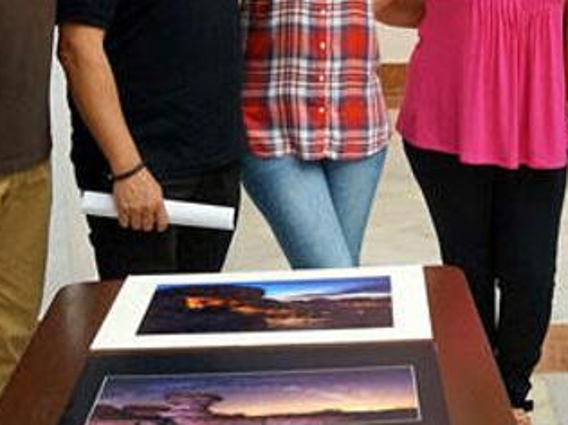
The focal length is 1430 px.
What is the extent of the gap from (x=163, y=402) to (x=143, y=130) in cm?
118

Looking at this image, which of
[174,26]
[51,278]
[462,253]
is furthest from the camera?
[51,278]

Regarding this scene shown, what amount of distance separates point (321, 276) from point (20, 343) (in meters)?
1.16

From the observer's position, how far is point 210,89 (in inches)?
116

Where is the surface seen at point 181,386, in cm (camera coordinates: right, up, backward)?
(-13, -23, -188)

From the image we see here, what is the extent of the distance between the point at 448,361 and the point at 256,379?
0.84ft

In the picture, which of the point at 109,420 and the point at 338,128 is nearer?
the point at 109,420

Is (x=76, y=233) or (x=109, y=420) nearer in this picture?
(x=109, y=420)

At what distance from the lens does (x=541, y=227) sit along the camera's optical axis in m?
3.40

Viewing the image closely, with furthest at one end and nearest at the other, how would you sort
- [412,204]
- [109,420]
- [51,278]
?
[412,204], [51,278], [109,420]

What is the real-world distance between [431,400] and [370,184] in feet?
5.05

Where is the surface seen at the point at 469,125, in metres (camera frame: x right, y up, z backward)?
(0.43, 0.20, -3.27)

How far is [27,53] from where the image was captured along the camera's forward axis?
2.88 metres

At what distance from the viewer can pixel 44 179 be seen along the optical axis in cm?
309

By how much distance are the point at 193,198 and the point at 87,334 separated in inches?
36.8

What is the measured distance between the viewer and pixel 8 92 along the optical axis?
2.89 m

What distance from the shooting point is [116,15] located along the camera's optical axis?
288 centimetres

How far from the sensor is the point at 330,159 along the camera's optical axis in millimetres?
3192

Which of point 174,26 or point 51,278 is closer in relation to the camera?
point 174,26

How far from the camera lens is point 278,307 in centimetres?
215

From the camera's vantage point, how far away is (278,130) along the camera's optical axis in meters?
3.14

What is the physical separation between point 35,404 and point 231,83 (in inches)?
49.0

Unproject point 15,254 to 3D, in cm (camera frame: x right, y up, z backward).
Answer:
(-57, -9, -311)
